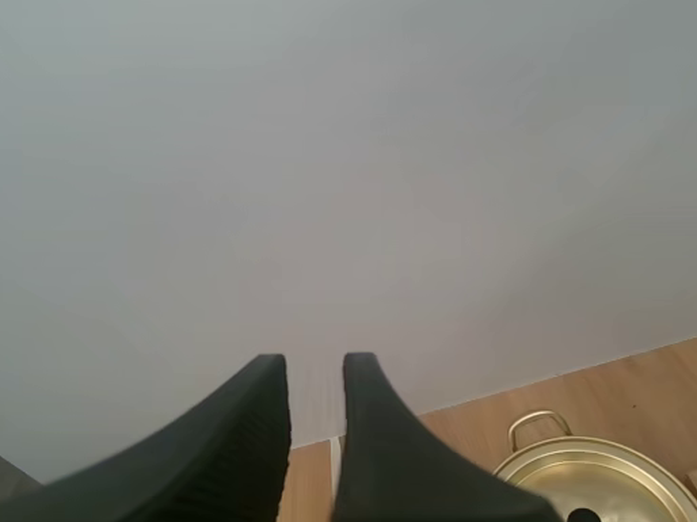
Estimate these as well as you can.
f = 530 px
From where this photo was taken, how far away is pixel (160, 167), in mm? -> 395 mm
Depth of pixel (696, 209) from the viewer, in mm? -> 443 mm
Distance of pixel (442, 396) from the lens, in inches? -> 22.6 in
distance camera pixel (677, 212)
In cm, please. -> 44.4 cm
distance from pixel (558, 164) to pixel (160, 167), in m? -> 0.305 m
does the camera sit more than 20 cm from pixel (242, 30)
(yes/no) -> yes
